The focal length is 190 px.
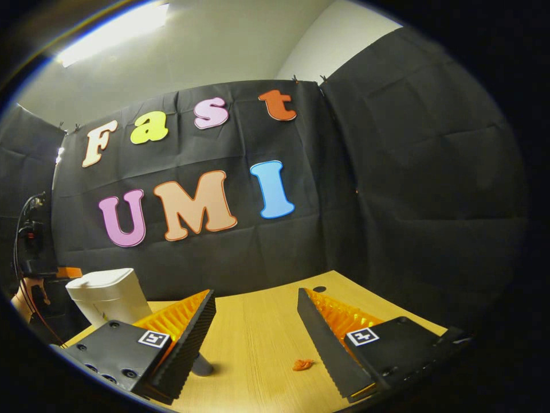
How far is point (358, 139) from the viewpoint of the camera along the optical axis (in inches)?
34.08

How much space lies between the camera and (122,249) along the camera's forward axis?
0.69 metres

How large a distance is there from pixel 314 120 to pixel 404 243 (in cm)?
83.5

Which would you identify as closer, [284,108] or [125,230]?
[125,230]

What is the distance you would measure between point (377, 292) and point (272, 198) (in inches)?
33.20

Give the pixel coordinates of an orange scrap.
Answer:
(303,364)

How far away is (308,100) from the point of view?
37.08 inches

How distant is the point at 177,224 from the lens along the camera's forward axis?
765 mm

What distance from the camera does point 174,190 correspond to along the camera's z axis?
77.4 centimetres

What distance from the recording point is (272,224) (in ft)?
2.78

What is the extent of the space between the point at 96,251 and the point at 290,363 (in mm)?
1046

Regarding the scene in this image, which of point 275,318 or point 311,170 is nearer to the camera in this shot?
point 275,318

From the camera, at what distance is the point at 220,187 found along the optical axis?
81.5 centimetres

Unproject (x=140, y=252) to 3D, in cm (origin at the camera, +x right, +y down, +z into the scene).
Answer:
(-64.4, 23.7, 71.5)

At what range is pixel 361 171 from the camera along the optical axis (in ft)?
2.99

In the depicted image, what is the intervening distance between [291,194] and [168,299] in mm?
855

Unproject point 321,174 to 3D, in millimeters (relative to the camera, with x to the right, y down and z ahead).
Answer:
(235, -183, 914)
